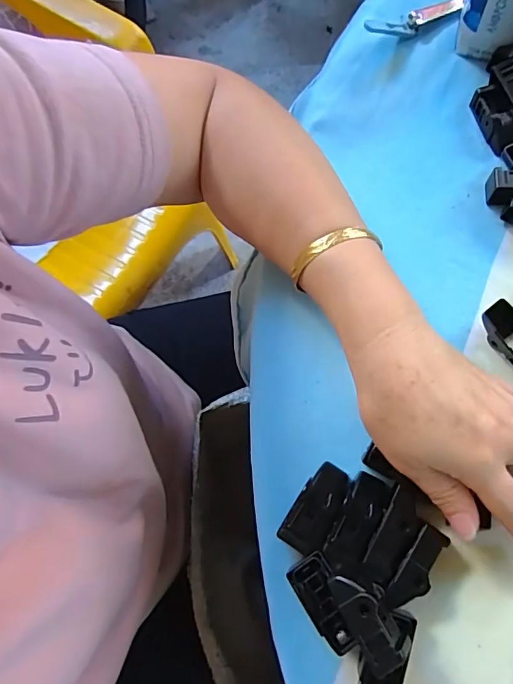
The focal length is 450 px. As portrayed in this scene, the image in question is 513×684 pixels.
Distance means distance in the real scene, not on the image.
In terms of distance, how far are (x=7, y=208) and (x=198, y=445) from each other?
28.8 cm

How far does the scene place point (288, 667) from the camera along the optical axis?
0.842ft

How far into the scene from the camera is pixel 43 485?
0.266m

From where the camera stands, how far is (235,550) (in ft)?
1.694

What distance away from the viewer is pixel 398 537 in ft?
0.789

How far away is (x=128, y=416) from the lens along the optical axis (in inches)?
11.60

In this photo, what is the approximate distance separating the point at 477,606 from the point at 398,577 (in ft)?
0.180

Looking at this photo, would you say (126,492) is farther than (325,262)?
Yes

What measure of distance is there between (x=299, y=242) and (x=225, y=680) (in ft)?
1.271

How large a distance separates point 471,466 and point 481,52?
12.22 inches

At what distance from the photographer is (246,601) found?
484mm

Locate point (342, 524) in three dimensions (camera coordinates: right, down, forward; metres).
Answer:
(0.054, 0.103, 0.251)

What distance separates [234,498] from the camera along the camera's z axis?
0.546 meters

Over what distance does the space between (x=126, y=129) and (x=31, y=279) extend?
8.9cm

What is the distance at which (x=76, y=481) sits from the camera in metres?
0.277

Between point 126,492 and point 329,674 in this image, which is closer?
point 329,674

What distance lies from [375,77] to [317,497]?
0.309m

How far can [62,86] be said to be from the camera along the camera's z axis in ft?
0.737

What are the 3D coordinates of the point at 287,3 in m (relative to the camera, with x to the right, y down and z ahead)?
(0.134, -1.126, 1.480)

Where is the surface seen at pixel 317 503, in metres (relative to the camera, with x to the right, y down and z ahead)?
(0.040, 0.091, 0.255)
